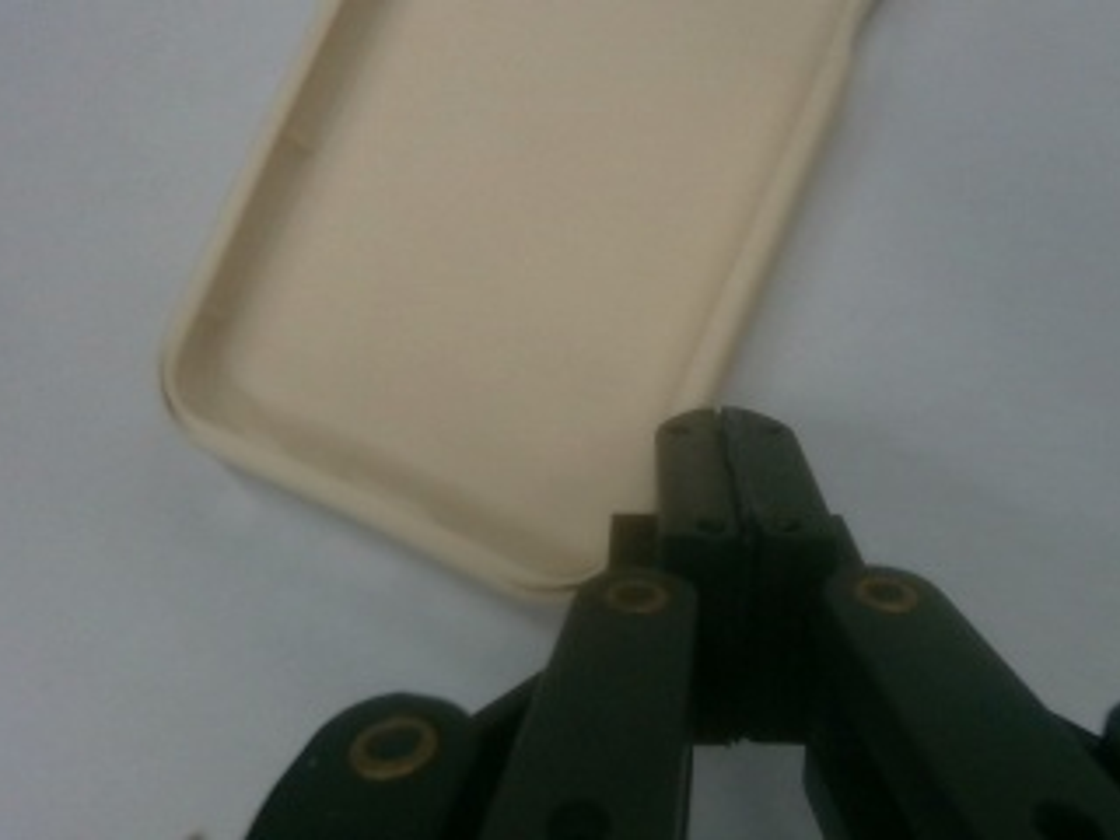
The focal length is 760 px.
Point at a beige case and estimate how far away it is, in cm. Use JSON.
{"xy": [484, 271], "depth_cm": 12.1}
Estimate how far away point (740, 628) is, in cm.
7.4
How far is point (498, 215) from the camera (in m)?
0.12
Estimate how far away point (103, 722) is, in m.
0.12
